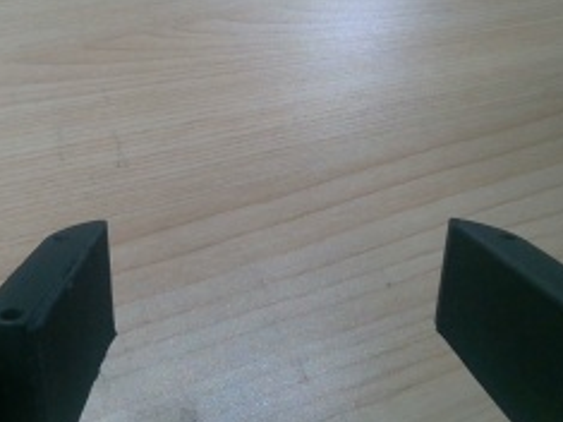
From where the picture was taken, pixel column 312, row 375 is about 15 cm away.
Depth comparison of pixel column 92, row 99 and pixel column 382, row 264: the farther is pixel column 92, row 99.
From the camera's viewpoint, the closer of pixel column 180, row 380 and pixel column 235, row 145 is pixel column 180, row 380.
